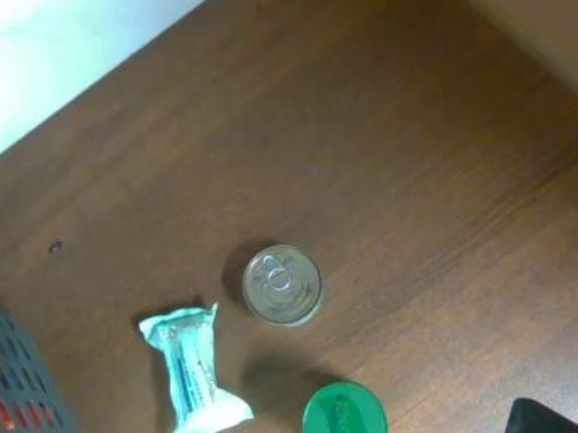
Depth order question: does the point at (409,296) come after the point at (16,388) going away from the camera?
Yes
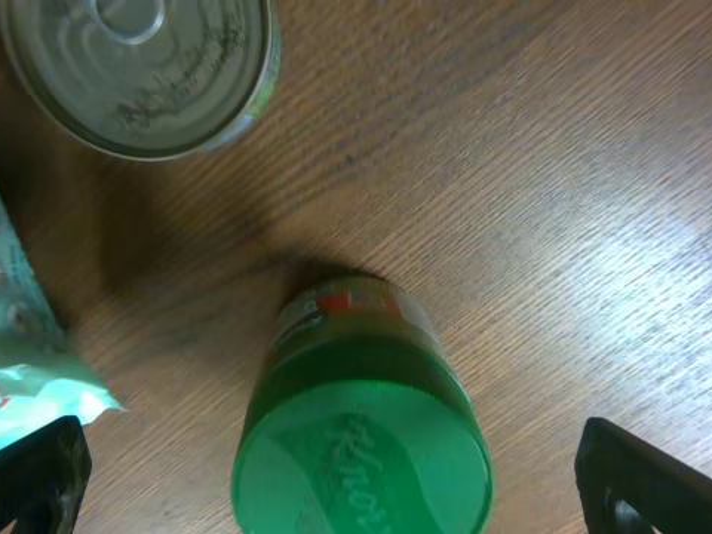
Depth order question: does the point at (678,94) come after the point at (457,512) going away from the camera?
Yes
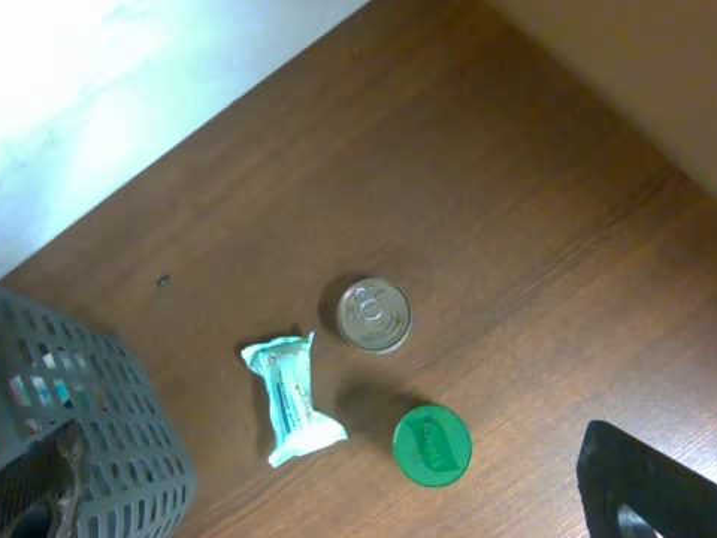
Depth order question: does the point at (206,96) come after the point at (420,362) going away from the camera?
Yes
